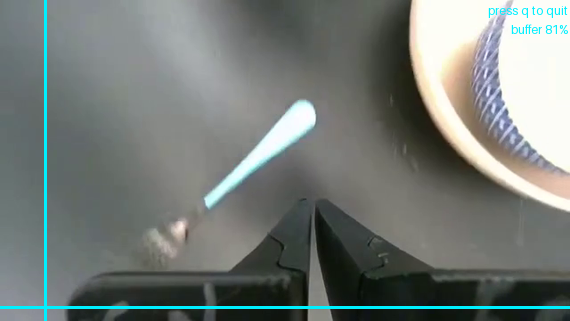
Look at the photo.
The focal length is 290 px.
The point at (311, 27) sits 7.5 inches from the camera.
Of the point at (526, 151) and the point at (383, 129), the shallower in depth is the point at (526, 151).
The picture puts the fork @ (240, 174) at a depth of 7.5 inches.
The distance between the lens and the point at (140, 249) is 7.6 inches.
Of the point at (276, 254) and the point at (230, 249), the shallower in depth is the point at (276, 254).
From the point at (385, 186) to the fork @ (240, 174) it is 3.8 inches.
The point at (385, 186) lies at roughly 7.5 inches from the camera.
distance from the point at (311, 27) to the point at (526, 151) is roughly 5.6 inches
